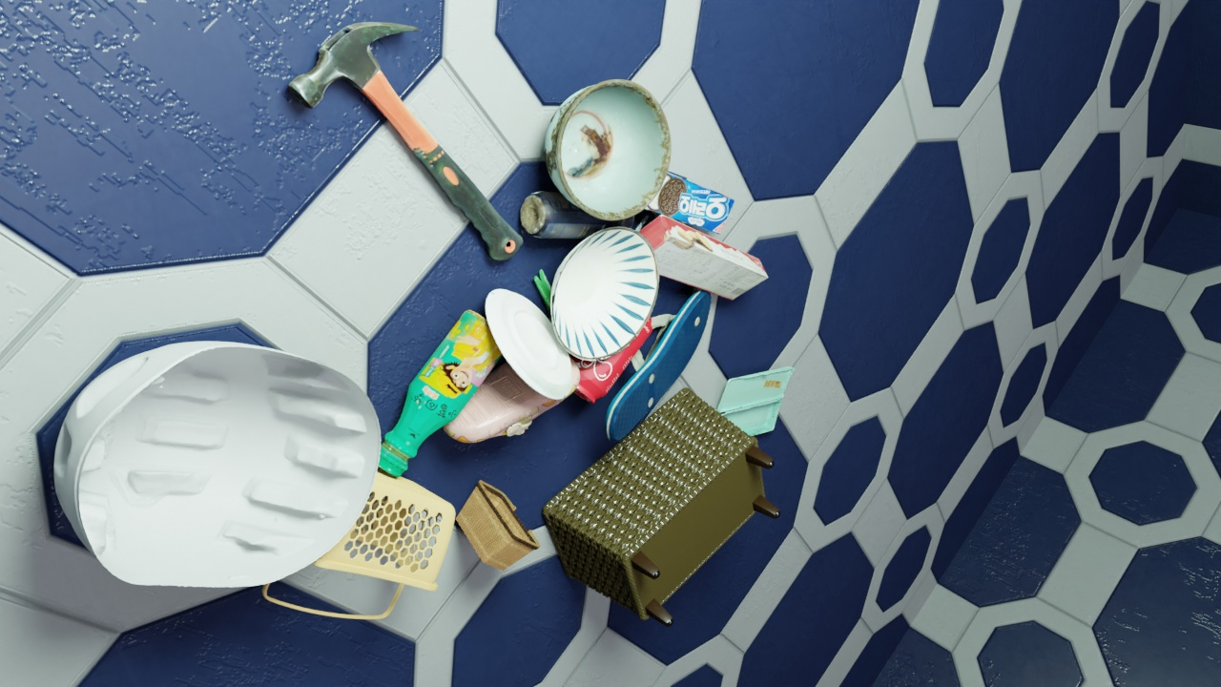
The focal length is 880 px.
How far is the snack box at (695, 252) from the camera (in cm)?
126.1
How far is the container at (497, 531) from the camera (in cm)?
116.8
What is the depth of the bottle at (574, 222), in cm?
109.6
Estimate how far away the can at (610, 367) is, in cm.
120.7
